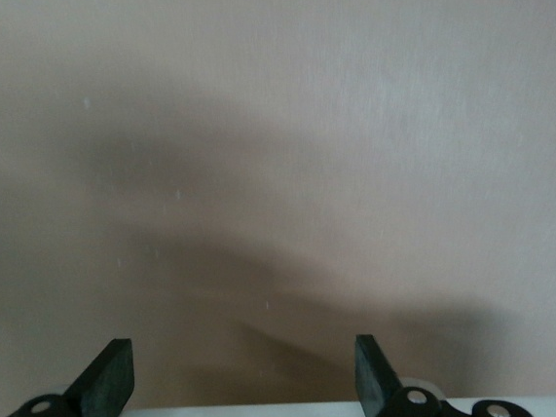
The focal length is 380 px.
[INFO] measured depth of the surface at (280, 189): 193 millimetres
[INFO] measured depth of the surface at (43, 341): 216 millimetres
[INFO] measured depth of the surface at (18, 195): 195 millimetres
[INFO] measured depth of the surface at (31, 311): 211 millimetres
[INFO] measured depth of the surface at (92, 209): 196 millimetres
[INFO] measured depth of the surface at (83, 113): 184 millimetres
